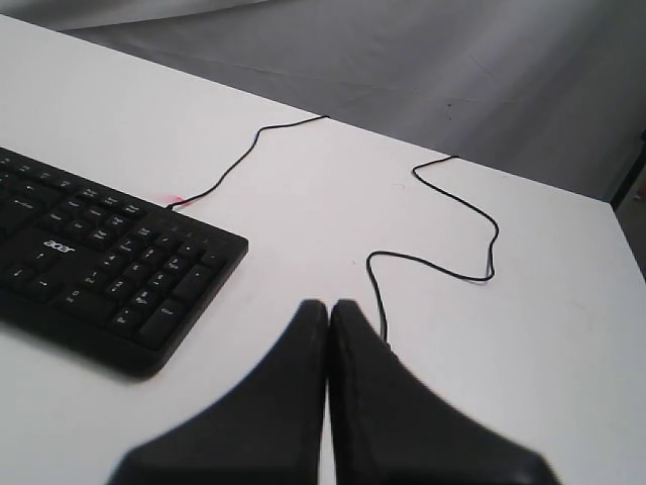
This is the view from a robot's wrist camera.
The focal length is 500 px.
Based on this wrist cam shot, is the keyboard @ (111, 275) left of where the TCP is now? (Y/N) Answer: Y
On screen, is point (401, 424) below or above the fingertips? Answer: below
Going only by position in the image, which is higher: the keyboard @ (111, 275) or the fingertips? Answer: the keyboard @ (111, 275)
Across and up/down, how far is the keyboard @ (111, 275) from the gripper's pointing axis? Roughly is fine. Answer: 14 cm left, 8 cm down
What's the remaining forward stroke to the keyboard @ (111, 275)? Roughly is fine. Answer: 21 cm
